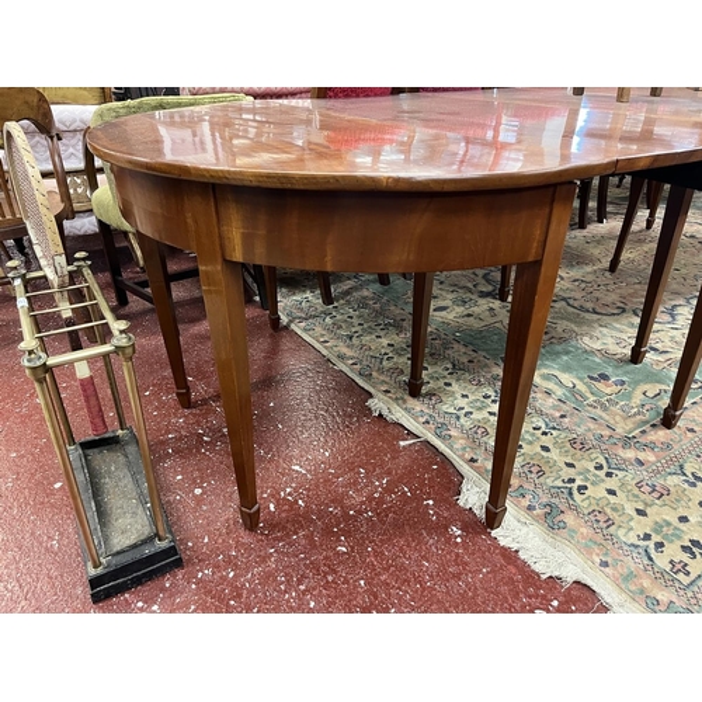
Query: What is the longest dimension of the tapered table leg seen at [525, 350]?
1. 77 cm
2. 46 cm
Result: 1.
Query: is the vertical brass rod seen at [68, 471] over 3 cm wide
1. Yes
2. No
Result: 2.
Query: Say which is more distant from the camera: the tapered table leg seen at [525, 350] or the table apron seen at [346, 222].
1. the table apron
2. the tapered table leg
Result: 2.
